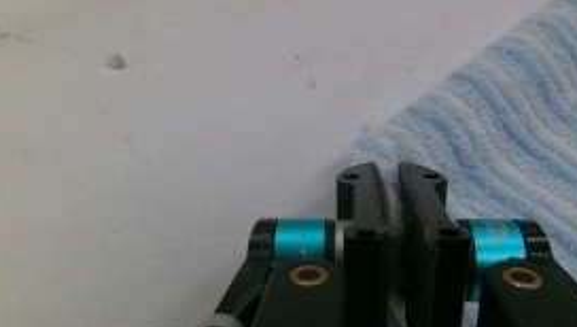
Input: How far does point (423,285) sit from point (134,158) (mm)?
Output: about 85 mm
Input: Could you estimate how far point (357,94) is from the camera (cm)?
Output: about 14.3 cm
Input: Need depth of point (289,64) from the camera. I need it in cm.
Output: about 14.9 cm
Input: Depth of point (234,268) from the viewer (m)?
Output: about 0.110 m
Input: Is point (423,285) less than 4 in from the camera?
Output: yes
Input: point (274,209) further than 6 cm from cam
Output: yes
